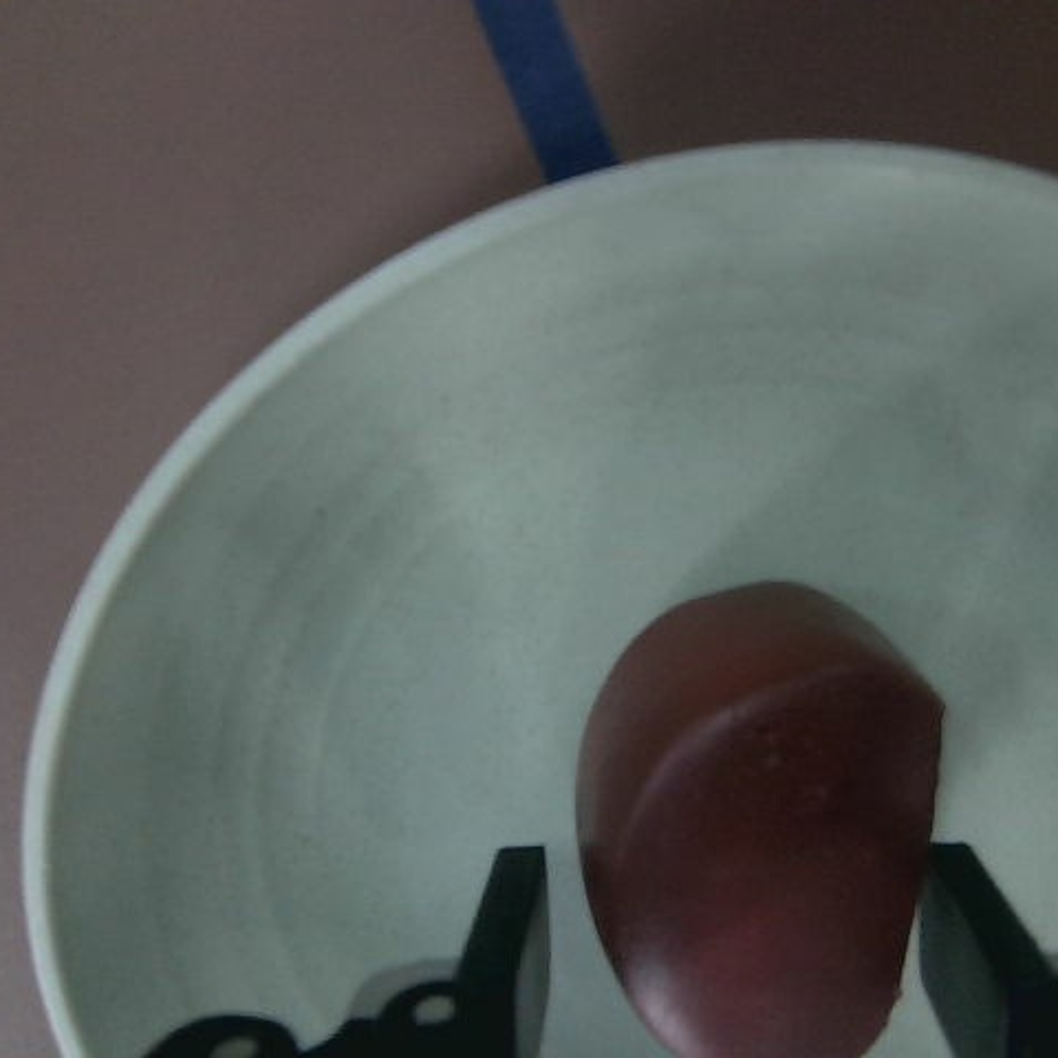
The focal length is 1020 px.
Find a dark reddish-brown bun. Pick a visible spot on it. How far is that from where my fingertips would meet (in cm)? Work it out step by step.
Where the fingertips would meet: pixel (730, 898), depth ≈ 16.0 cm
Dark reddish-brown bun: pixel (757, 834), depth ≈ 11.8 cm
Forward = object depth − fingertip depth = 11.8 − 16.0 = -4.2 cm
Right of the fingertips ≈ 0.0 cm
Down from the fingertips ≈ -2.3 cm
Straight-line distance = √(forward² + right² + down²) = √((-4.2)² + 0.0² + (-2.3)²) = 4.8 cm
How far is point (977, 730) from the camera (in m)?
0.160
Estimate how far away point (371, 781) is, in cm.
15.2
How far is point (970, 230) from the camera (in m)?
0.121
